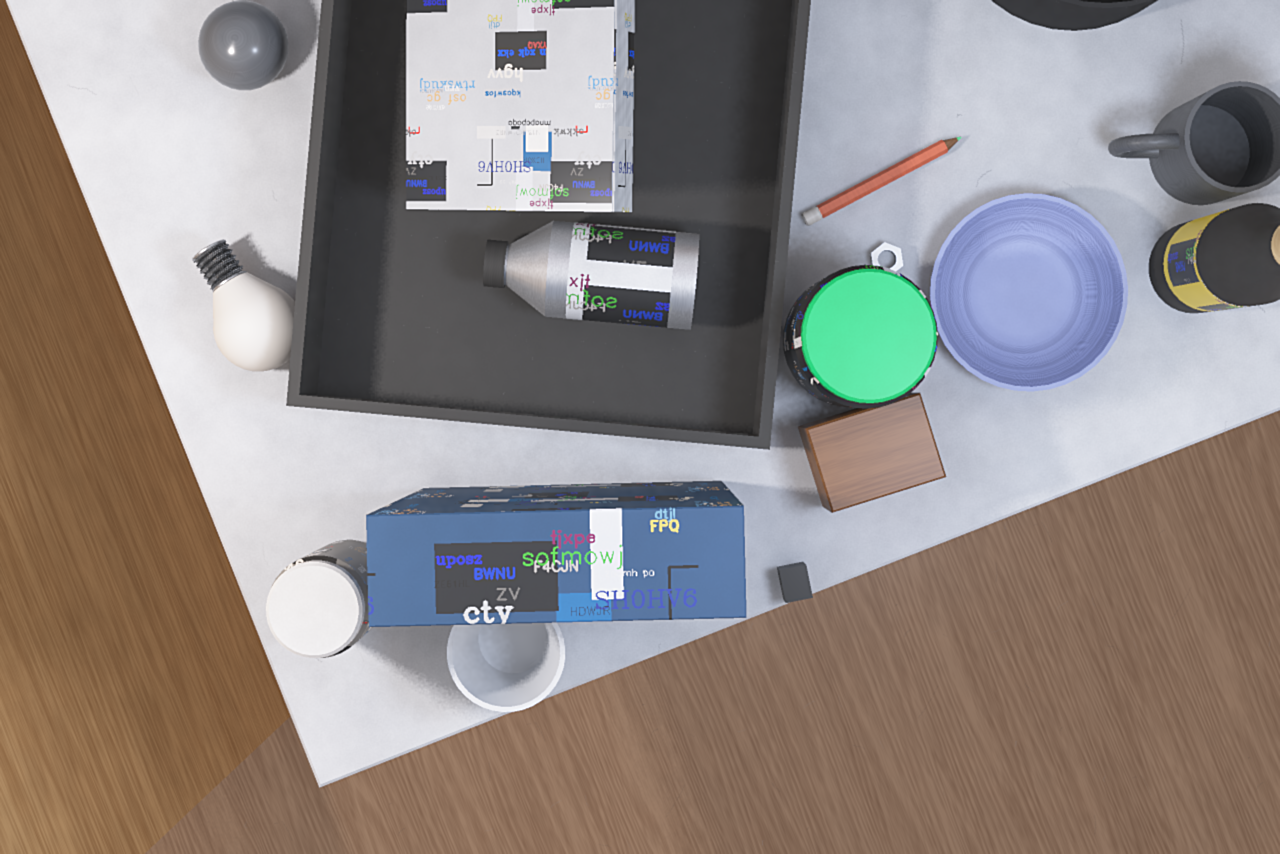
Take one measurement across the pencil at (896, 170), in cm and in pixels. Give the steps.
Actual size: about 11.6 cm
Endpoints: (803, 220), (960, 137)
Apparent size = sqrt((960 - 803)^2 + (220 - 137)^2) = 178 px
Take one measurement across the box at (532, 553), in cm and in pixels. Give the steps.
Actual size: about 19.4 cm
Endpoints: (367, 558), (744, 548)
Apparent size = sqrt((744 - 367)^2 + (558 - 548)^2) = 377 px
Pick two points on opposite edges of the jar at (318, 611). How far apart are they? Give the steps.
Actual size: about 6.3 cm
Endpoints: (314, 551), (322, 657)
Apparent size = sqrt((322 - 314)^2 + (657 - 551)^2) = 106 px
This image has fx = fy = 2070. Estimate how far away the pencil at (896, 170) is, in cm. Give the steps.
Depth = focal length * actual size / apparent size = 2070 * 11.6 / 178 = 134.9 cm
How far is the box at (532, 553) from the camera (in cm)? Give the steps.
Depth = focal length * actual size / apparent size = 2070 * 19.4 / 377 = 106.5 cm
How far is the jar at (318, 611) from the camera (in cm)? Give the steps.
Depth = focal length * actual size / apparent size = 2070 * 6.3 / 106 = 123.0 cm
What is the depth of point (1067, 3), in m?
1.26
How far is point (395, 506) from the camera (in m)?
1.14
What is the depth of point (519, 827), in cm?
212.5
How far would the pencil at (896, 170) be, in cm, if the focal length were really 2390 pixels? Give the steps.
Depth = focal length * actual size / apparent size = 2390 * 11.6 / 178 = 155.8 cm
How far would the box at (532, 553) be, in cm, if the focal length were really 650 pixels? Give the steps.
Depth = focal length * actual size / apparent size = 650 * 19.4 / 377 = 33.4 cm
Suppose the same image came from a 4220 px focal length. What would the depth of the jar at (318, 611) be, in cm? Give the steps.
Depth = focal length * actual size / apparent size = 4220 * 6.3 / 106 = 250.8 cm
